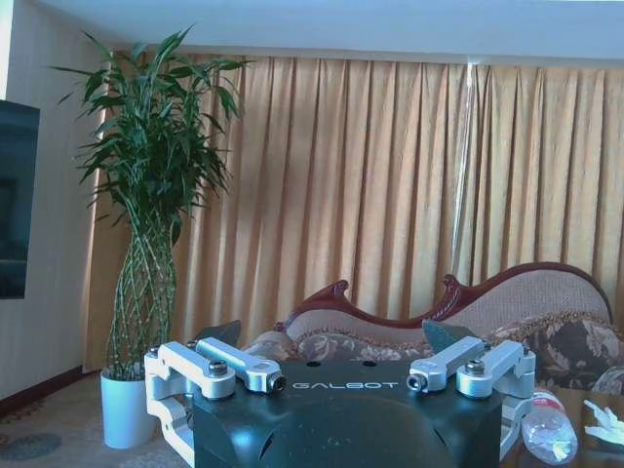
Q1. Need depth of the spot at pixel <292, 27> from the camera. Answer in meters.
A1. 2.160

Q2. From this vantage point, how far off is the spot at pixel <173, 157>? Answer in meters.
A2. 1.944

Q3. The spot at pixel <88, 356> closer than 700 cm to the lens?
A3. yes

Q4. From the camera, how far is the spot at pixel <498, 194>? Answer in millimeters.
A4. 2533

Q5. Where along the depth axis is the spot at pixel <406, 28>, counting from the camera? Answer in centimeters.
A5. 208.2

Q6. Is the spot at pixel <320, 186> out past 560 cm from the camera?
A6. no

